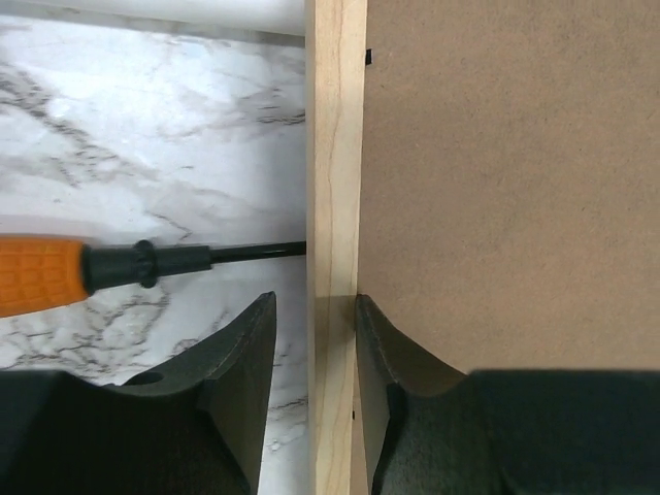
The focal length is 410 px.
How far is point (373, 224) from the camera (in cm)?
17.4
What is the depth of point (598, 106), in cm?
18.6
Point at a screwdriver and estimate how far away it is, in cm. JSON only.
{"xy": [46, 272], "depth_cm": 12.7}
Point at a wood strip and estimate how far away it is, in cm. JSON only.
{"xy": [335, 21], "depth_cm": 12.3}
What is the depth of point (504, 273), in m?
0.198
